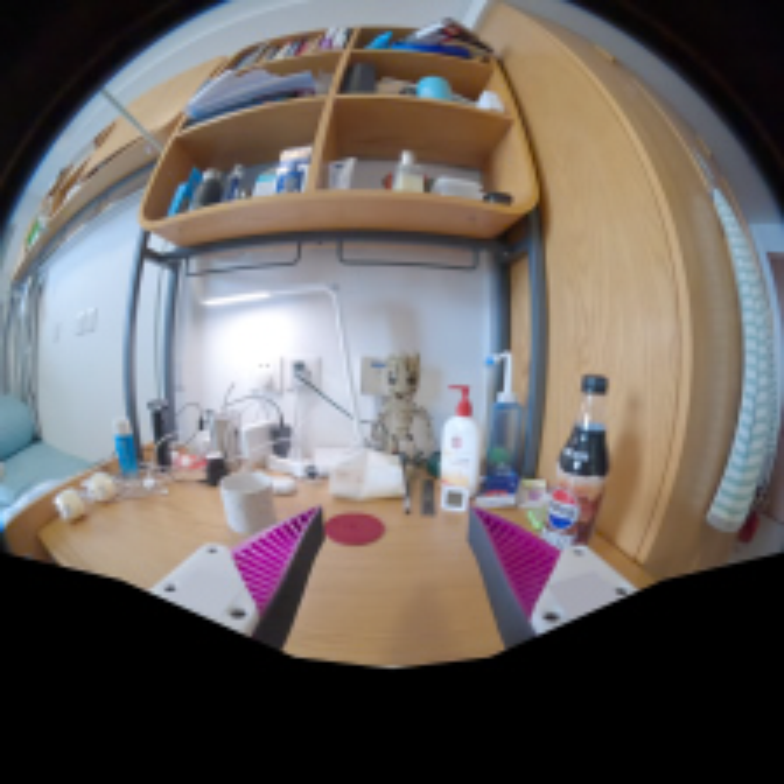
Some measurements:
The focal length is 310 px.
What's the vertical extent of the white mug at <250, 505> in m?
about 0.07 m
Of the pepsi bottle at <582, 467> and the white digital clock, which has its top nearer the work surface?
the white digital clock
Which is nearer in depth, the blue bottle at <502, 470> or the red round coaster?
the red round coaster
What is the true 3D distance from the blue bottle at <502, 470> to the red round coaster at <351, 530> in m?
about 0.33 m
